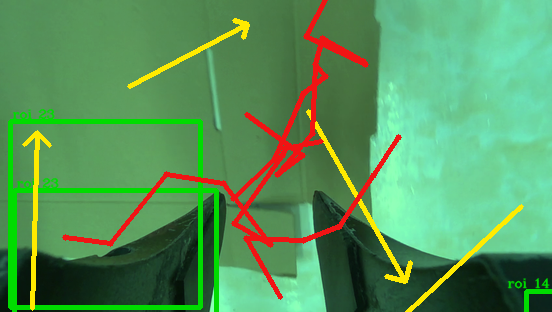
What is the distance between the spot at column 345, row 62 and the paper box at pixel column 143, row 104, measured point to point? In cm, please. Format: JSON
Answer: {"answer_cm": 15.6}
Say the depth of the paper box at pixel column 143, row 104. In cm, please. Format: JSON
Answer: {"answer_cm": 22.1}
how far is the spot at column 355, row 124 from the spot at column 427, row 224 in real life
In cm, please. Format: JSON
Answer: {"answer_cm": 9.4}
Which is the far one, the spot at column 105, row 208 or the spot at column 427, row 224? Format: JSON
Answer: {"answer": "spot at column 105, row 208"}
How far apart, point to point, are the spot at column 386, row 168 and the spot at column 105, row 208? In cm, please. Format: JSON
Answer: {"answer_cm": 24.7}
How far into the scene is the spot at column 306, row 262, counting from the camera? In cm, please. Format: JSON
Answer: {"answer_cm": 23.7}
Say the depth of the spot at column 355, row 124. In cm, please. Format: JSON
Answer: {"answer_cm": 19.8}
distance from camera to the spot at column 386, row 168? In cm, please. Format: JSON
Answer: {"answer_cm": 20.3}
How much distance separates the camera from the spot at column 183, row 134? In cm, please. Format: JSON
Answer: {"answer_cm": 22.3}
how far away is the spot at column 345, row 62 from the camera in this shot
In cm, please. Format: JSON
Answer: {"answer_cm": 18.8}
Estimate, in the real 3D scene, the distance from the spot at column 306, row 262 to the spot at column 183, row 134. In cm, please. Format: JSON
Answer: {"answer_cm": 14.6}
